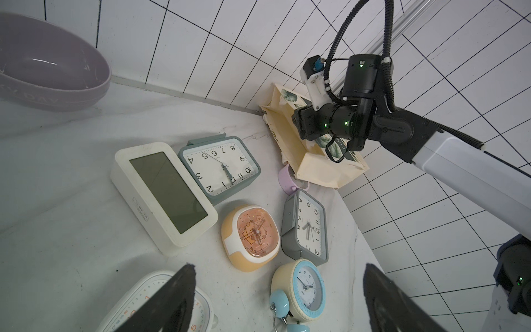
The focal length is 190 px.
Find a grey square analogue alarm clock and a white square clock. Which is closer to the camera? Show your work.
Grey square analogue alarm clock: at (305, 242), depth ≈ 38.3 cm
White square clock: at (172, 208), depth ≈ 23.6 cm
Compare the depths: 23.6 < 38.3
Closer to the camera: white square clock
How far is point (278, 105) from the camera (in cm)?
55.9
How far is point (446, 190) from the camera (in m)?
0.549
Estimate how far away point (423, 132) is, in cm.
26.1
